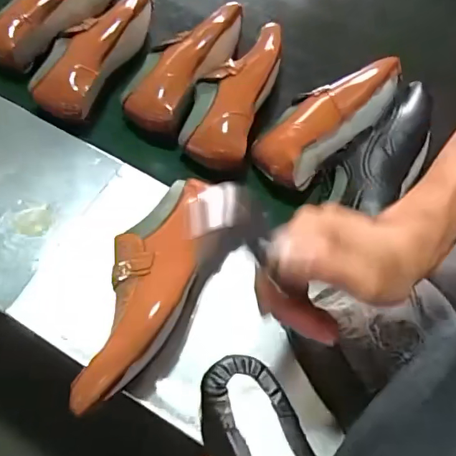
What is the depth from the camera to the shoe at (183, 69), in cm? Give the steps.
Edges: (234, 1), (140, 129)
Real span across the view ≈ 23.4 cm
Span in the image = √((234 - 140)² + (129 - 1)²) = 159 px
Focal length ≈ 470 px
Distance = focal length × real span / span in the image = 470 × 23.4 / 159 = 69.2 cm
